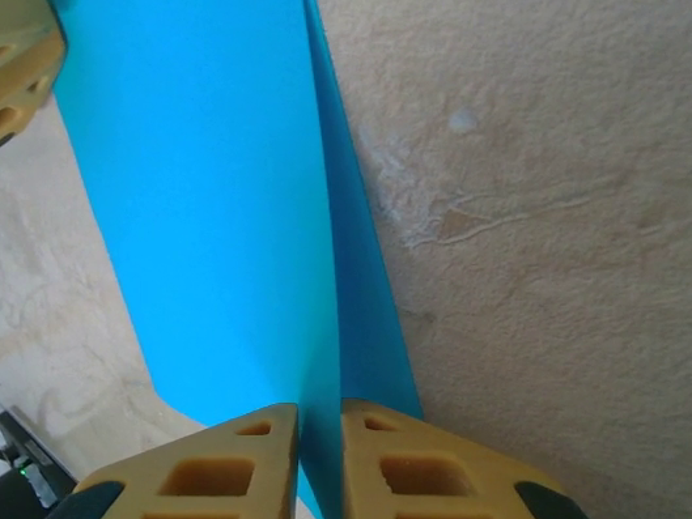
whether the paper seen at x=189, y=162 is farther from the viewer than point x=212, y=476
Yes.
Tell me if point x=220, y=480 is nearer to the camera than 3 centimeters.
No.
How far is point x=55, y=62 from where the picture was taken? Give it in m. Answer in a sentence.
From the lens, point x=55, y=62 is about 0.120 meters away.
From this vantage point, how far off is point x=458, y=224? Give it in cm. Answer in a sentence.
From where the picture was taken, point x=458, y=224 is about 7.3 centimeters away.
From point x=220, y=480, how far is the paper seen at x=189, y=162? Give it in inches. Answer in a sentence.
The 3D distance between point x=220, y=480 and the paper seen at x=189, y=162 comes to 2.5 inches.
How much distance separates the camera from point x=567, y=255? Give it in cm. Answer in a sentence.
In camera coordinates, point x=567, y=255 has a depth of 6.5 centimeters.
